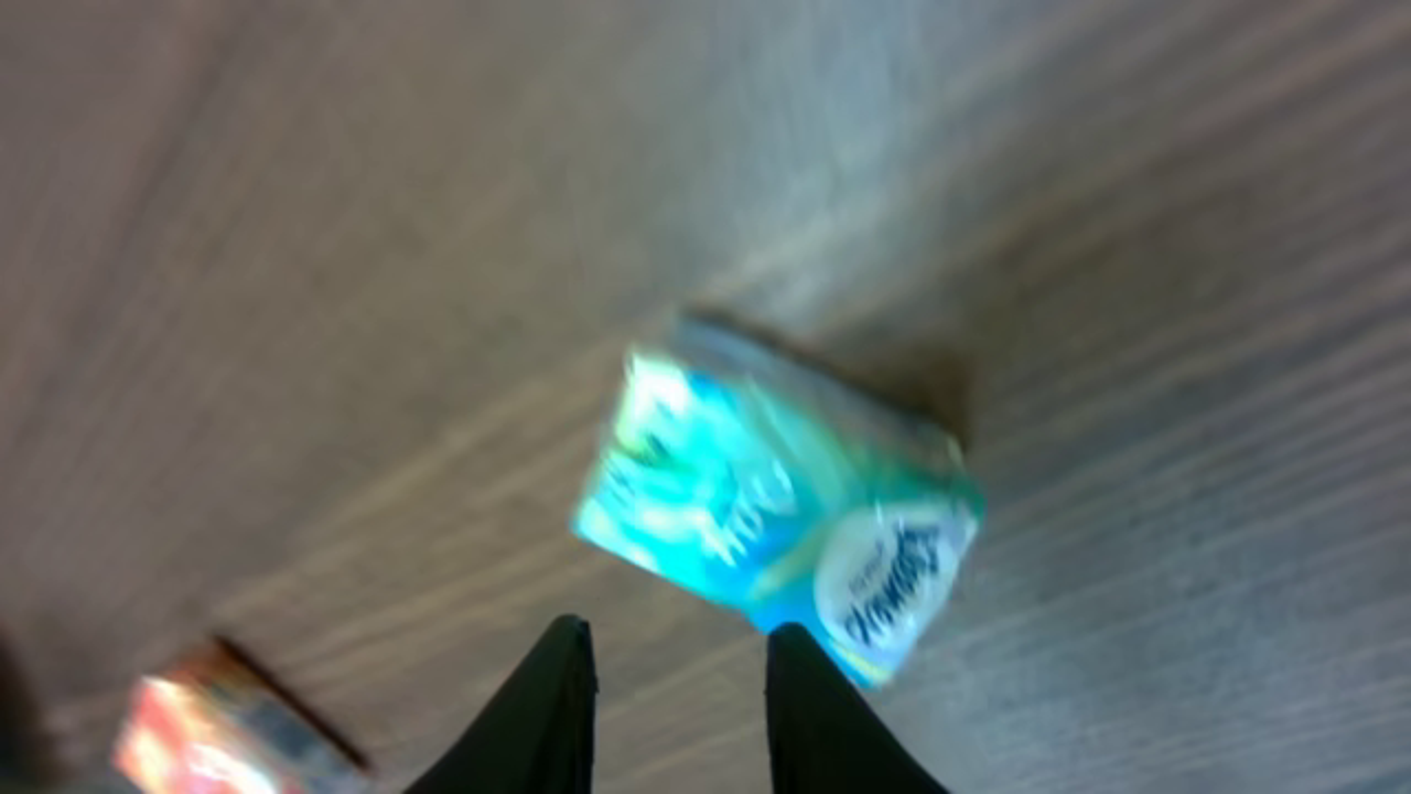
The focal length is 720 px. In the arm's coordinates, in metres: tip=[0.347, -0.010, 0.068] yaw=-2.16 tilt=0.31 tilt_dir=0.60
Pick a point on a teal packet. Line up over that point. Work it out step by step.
Teal packet: pixel (781, 492)
Where the gripper would land: (763, 517)
Error right in the image ~ 0.002 m
Error up in the image ~ 0.005 m
Image right, in the arm's axes = (cos(yaw), sin(yaw)) = (cos(-2.16), sin(-2.16)) = (-0.556, -0.831)
Image up, in the arm's axes = (-sin(yaw), cos(yaw)) = (0.831, -0.556)
Move = error right * image right + error up * image up = 0.002 * (-0.556, -0.831) + 0.005 * (0.831, -0.556) = (0.003, -0.004) m
Goal = tip + move = (0.347, -0.010) + (0.003, -0.004) = (0.350, -0.014) m
Distance to move = sqrt(0.003**2 + (-0.004)**2) = 0.005 m
Already lined up (within 0.02 m)? 0.005 < 0.02, so yes
